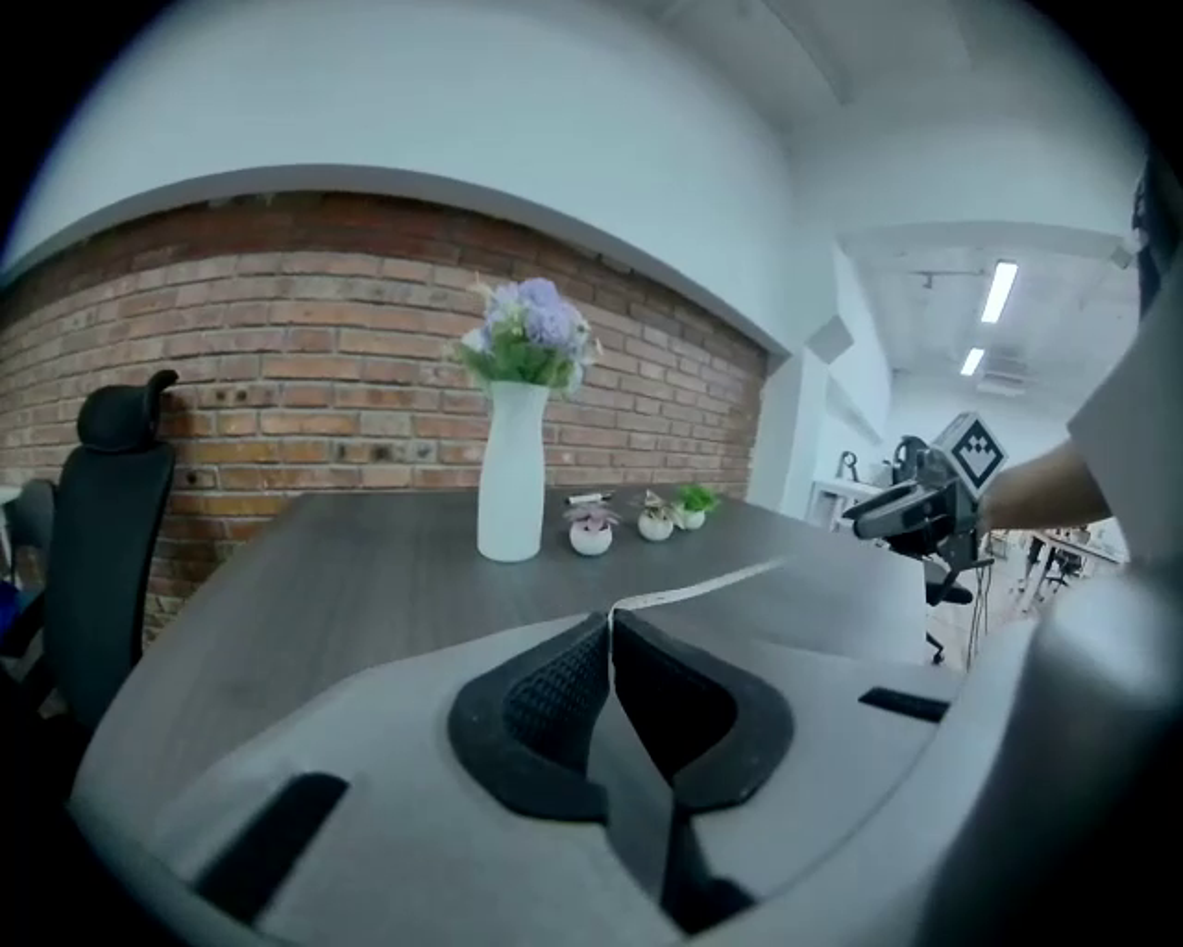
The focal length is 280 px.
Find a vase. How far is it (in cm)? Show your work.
Position in the image: (514, 468)
Opposite edges: (482, 470), (544, 473)
Span in pixels = sqrt((544 - 482)^2 + (473 - 470)^2) = 62 px
Actual span: about 8.2 cm
Depth = focal length * actual span / span in pixels = 280 * 8.2 / 62 = 37.0 cm
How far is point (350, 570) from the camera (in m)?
0.263
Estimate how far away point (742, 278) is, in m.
0.828
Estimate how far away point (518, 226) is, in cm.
55.5
